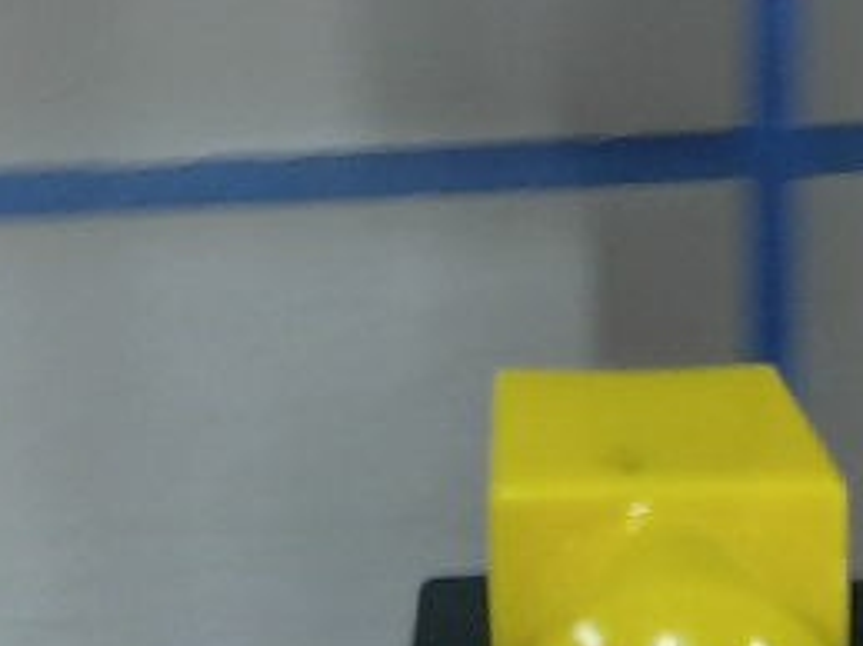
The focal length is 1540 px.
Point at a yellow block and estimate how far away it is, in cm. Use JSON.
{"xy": [668, 511], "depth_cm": 13.2}
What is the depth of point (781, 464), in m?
0.137
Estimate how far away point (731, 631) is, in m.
0.122
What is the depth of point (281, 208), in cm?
30.6
